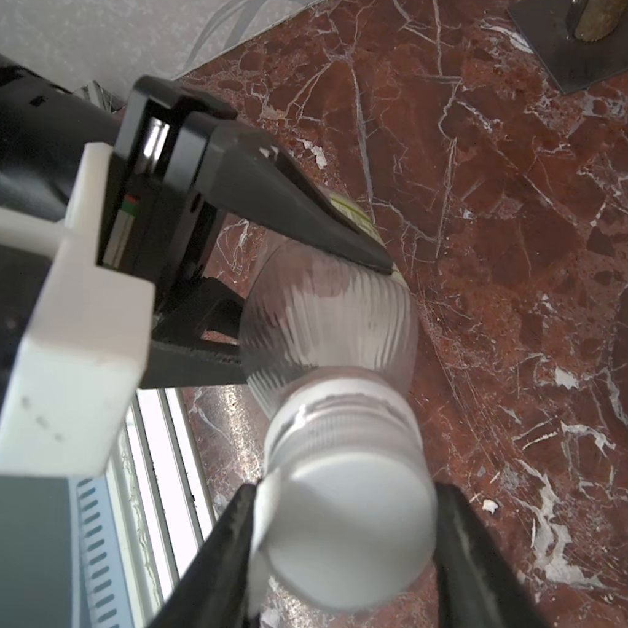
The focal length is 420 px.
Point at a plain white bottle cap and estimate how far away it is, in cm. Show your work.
Pixel: (348, 542)
Edges: (276, 489), (434, 489)
Size in the image = 434 − 276 = 158 px
Actual size ≈ 3.2 cm
Distance = focal length × actual size / size in the image = 420 × 3.2 / 158 = 8.5 cm
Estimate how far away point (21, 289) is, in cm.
7.7
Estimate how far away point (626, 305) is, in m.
0.380
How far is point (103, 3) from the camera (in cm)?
53.9
